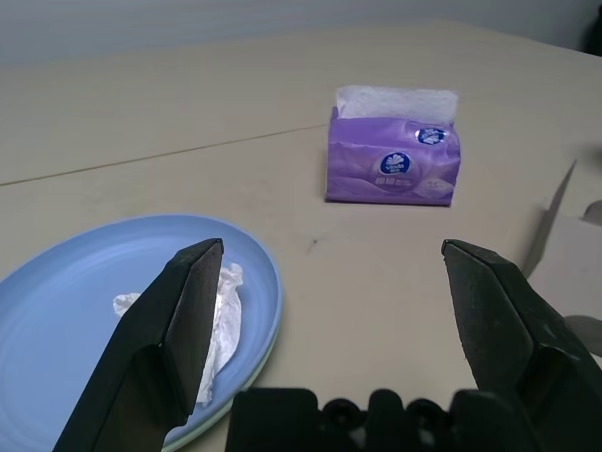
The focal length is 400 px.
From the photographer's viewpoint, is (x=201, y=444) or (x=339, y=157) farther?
(x=339, y=157)

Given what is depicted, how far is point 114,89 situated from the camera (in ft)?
2.225

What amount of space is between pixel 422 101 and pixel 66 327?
0.331 m

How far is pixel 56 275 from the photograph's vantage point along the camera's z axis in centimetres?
28.0

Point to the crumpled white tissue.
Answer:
[219, 309]

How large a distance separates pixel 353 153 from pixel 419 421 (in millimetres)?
295

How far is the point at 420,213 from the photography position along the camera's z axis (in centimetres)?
35.5

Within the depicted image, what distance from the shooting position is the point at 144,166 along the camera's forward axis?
0.447 metres

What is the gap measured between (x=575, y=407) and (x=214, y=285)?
8.9 centimetres

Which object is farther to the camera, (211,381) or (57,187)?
(57,187)

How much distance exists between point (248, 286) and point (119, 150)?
0.320 meters

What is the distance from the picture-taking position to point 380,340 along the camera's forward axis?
247 mm

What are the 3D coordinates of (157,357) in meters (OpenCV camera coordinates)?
(-0.029, 0.026, 0.078)

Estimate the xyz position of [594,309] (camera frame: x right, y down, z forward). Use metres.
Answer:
(0.197, 0.056, 0.258)

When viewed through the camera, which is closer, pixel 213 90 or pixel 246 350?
pixel 246 350

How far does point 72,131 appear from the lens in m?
0.537

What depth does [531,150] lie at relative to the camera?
443 millimetres

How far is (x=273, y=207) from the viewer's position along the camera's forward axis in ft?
1.217
